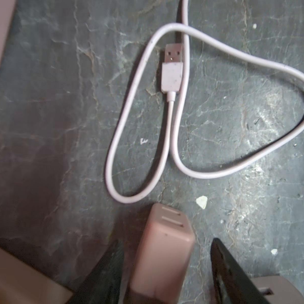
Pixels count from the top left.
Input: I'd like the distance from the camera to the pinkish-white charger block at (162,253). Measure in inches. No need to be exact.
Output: 3 in
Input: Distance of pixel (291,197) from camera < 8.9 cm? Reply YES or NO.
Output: NO
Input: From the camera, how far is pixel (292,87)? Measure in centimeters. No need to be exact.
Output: 12 cm
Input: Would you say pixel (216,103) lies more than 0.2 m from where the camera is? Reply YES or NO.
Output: NO
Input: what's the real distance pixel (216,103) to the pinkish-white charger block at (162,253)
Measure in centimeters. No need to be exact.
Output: 10 cm
